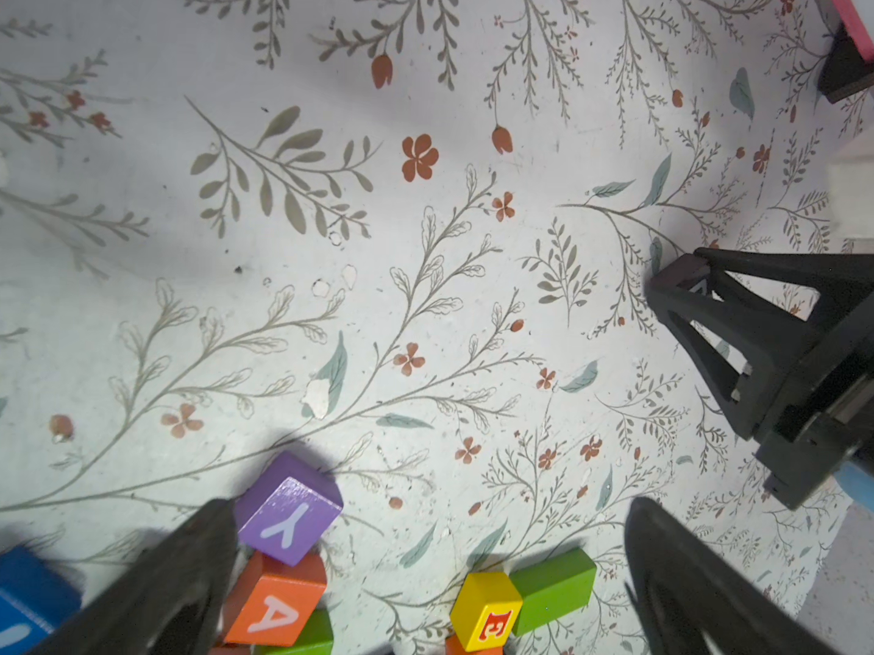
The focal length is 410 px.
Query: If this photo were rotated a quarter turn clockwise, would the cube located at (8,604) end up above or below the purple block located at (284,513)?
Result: Above.
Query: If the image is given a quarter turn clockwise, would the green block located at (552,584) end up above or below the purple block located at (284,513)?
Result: Below.
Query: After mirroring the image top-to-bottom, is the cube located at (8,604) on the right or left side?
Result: Left.
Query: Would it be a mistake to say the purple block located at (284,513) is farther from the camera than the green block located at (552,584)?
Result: Yes.
